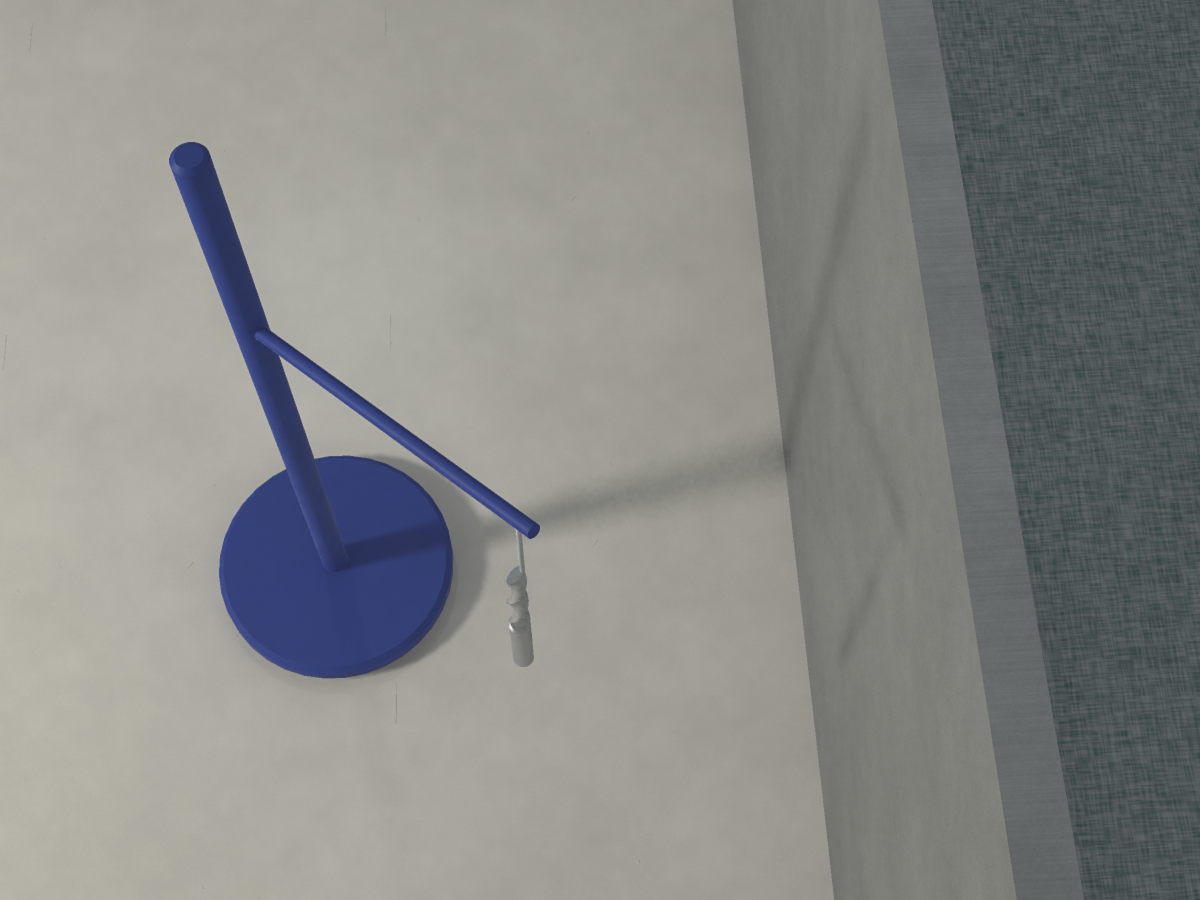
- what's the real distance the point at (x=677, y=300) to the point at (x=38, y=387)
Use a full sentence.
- In the real scene, the point at (x=677, y=300) and the point at (x=38, y=387) are separated by 367 mm, point to point.
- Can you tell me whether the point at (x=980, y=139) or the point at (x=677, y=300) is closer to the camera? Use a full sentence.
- Of the point at (x=980, y=139) and the point at (x=677, y=300), the one in front from the camera's view is the point at (x=677, y=300).
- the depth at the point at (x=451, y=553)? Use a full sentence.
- The distance from the camera to the point at (x=451, y=553) comes out to 962 mm.
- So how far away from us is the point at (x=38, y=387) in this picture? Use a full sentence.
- From the lens, the point at (x=38, y=387) is about 1014 mm away.
